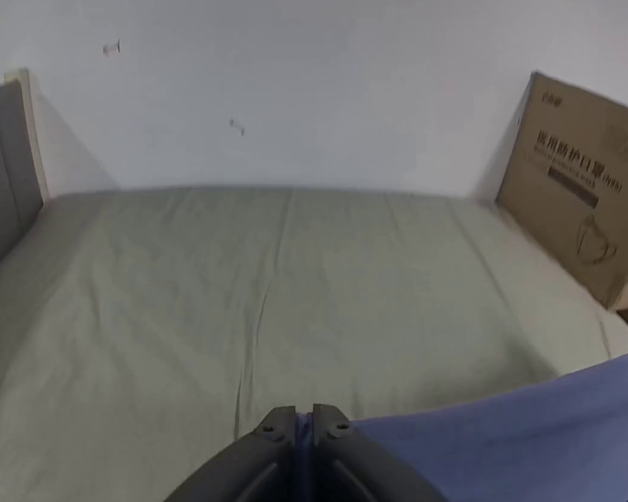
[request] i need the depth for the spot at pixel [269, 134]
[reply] ~0.891 metres
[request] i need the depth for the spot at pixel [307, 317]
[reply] ~0.541 metres
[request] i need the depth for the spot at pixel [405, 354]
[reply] ~0.500 metres
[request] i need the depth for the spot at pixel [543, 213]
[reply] ~0.922 metres
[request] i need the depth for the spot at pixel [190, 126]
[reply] ~0.832 metres
